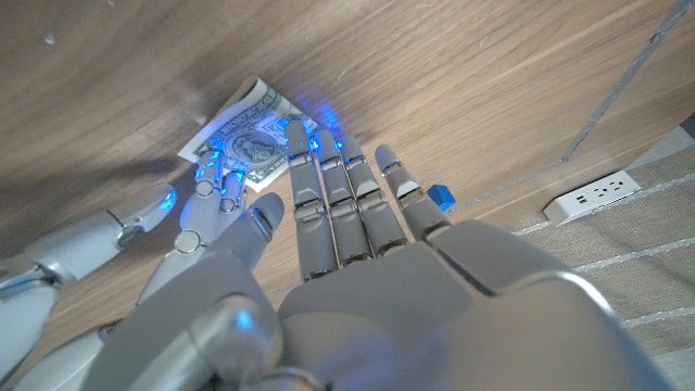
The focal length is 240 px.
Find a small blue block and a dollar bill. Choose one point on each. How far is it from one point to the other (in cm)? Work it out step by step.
Small blue block: pixel (440, 194), depth ≈ 29.6 cm
Dollar bill: pixel (244, 130), depth ≈ 15.5 cm
Difference in the image plane ≈ 18.5 cm
Depth difference = 29.6 - 15.5 = 14.1 cm
Distance = sqrt(difference in the image plane^2 + depth difference^2) = sqrt(18.5^2 + 14.1^2) = 23.3 cm
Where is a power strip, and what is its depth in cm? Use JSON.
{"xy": [584, 200], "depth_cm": 49.6}
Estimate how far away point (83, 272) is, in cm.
11.2
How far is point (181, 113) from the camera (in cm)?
13.8
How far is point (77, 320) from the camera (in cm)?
30.2
